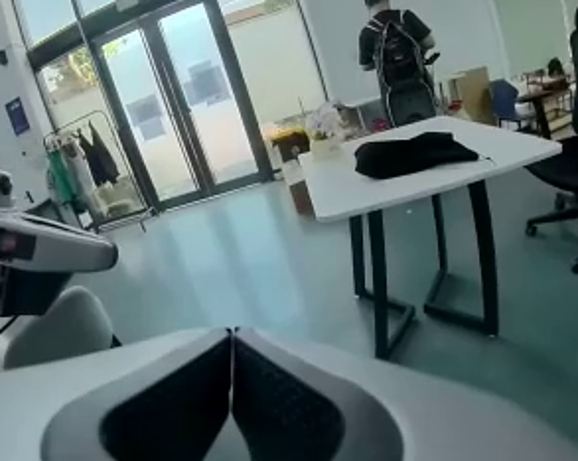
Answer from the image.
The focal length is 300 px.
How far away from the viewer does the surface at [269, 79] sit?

10.6 feet

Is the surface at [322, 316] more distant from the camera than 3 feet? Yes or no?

yes

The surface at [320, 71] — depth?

10.6 feet

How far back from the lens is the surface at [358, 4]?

8.9 feet

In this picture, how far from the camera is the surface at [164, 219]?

11.4 feet

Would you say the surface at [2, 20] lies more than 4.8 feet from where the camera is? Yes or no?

yes

